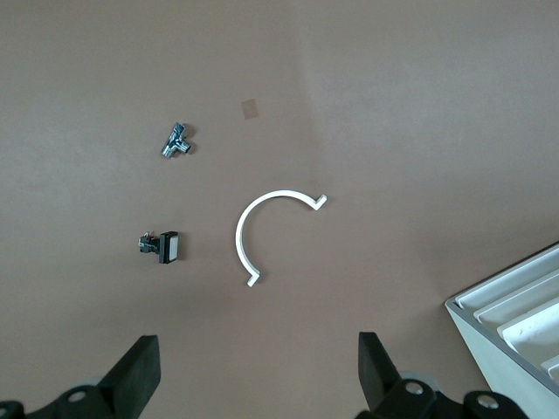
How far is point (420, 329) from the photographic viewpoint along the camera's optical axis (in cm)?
60.2

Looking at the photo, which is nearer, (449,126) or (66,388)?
(449,126)

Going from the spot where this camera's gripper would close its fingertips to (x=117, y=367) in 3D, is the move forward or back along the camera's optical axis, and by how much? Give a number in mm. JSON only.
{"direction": "back", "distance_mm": 43}

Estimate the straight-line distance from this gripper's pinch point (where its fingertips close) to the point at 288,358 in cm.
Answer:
48.9

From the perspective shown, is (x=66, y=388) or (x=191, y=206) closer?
(x=191, y=206)

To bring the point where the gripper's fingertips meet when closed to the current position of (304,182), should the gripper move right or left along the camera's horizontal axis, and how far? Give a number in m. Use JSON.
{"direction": "right", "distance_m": 0.048}

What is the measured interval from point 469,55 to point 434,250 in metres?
0.327

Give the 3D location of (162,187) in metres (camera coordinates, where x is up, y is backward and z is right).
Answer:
(0.044, -0.576, -0.205)

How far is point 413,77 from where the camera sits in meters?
0.552

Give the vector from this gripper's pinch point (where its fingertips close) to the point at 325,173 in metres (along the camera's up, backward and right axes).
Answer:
(0.130, -0.407, 0.083)

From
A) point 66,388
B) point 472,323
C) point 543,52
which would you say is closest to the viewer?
point 472,323

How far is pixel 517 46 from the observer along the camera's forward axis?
1.789 ft

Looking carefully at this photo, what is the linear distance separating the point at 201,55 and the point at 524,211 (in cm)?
60.5

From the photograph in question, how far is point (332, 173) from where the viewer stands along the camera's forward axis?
1.873 ft

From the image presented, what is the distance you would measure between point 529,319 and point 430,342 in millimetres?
202

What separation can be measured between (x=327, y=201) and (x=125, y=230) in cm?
35.4

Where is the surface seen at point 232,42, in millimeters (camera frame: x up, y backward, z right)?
(278, -547, -80)

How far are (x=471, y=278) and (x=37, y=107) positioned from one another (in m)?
0.796

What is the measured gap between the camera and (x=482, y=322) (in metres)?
0.503

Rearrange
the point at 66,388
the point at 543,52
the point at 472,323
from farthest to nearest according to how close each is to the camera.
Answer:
the point at 66,388 → the point at 543,52 → the point at 472,323

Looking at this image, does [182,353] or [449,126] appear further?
[182,353]

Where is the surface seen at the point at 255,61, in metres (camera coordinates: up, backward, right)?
(0.248, -0.550, -0.044)

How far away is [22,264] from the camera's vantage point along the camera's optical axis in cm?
59.3

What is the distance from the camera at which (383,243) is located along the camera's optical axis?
585 mm

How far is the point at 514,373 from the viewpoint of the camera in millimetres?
432

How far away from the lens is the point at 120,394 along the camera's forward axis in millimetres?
116

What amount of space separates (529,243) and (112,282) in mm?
735
